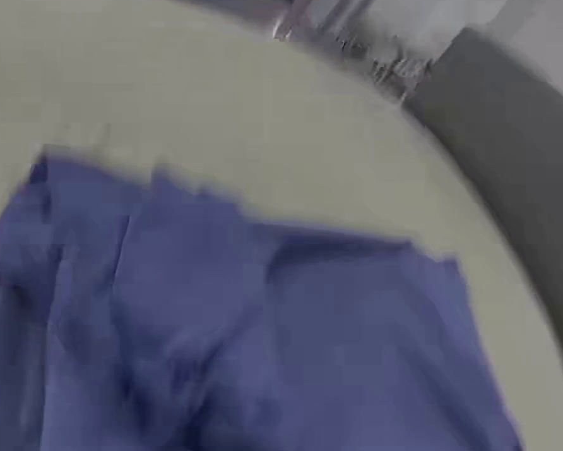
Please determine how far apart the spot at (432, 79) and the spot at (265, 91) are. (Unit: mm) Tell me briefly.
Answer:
As the crow flies, the spot at (432, 79) to the spot at (265, 91) is 1036 mm.
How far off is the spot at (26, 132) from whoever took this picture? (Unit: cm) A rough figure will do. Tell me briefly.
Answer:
The spot at (26, 132) appears at a camera distance of 27 cm.
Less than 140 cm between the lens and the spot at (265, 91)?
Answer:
yes
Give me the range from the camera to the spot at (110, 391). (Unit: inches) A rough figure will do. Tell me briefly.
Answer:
From where the picture was taken, the spot at (110, 391) is about 6 in away.
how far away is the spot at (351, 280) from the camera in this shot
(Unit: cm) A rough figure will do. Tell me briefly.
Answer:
Measured from the camera, the spot at (351, 280) is 35 cm away.
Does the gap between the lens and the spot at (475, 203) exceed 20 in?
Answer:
yes
